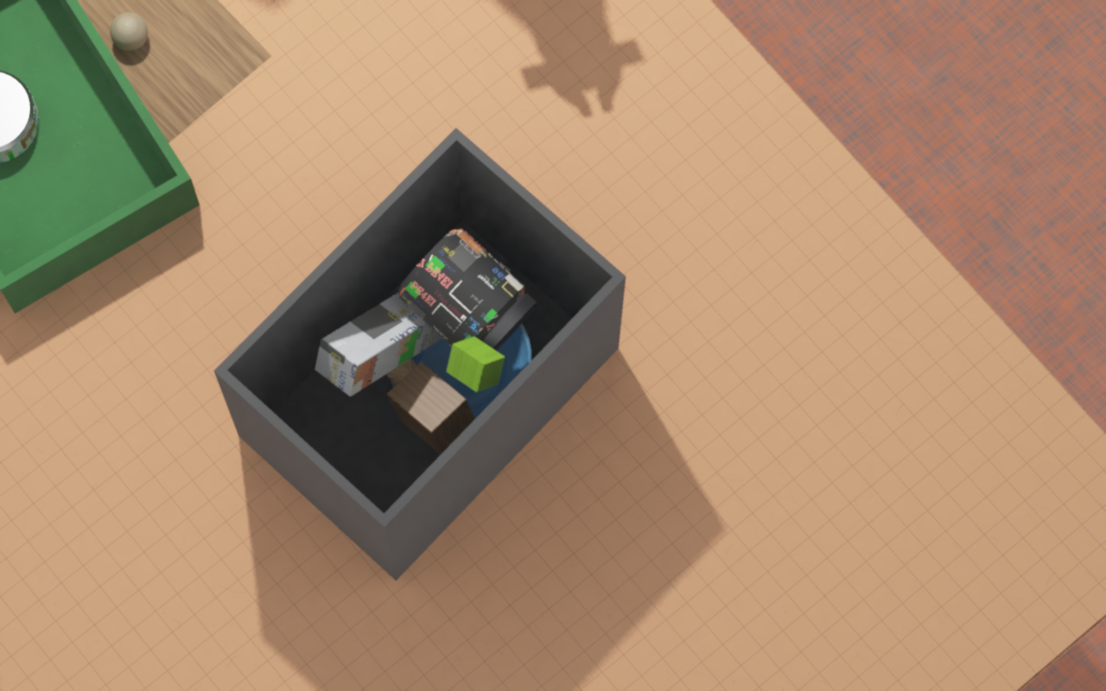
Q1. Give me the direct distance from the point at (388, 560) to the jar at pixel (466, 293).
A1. around 0.25 metres

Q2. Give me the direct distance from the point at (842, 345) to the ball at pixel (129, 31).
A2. around 0.73 metres

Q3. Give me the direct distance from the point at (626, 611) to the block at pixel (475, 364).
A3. around 0.29 metres

